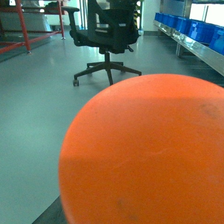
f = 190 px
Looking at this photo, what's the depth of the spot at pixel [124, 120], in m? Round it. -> Close to 0.08 m.
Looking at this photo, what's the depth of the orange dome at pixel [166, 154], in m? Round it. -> Close to 0.06 m.
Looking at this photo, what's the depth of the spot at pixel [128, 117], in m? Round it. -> Close to 0.08 m.
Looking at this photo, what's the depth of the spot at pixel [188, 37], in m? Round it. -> Close to 1.81 m.
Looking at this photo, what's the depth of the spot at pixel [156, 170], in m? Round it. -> Close to 0.06 m.
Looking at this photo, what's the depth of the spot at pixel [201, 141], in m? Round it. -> Close to 0.07 m.
